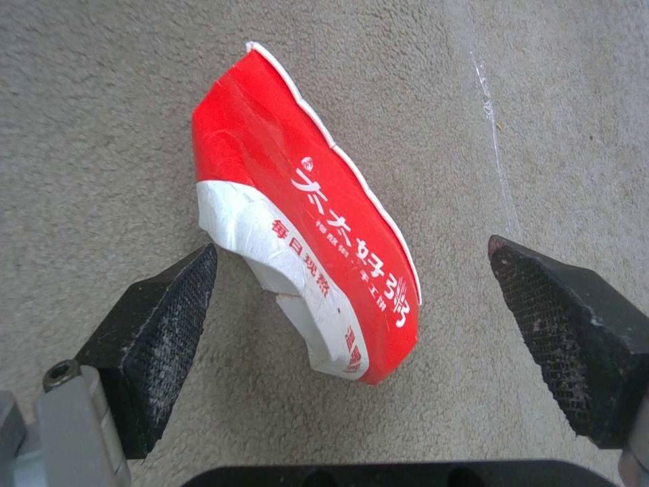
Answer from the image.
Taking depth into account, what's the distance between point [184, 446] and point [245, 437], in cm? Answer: About 3.2 centimetres.
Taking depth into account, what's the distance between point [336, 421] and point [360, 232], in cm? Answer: About 9.6 centimetres.
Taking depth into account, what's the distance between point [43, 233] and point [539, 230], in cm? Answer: About 38.9 centimetres.
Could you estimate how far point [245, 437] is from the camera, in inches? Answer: Looks like 7.4 inches.
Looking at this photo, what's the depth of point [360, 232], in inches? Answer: Roughly 7.3 inches.
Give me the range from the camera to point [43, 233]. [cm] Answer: Looks like 16.4 centimetres.
